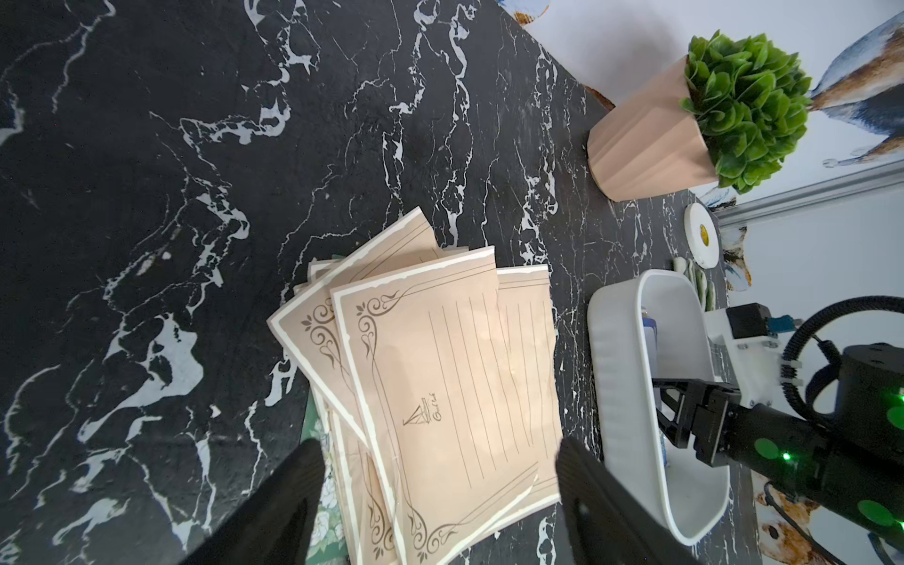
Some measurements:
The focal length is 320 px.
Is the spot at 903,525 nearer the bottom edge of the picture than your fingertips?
Yes.

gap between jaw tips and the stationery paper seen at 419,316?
122 millimetres.

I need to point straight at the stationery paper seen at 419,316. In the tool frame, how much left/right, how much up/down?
Left by 15 millimetres; down by 31 millimetres.

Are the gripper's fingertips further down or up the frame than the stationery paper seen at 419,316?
Down.

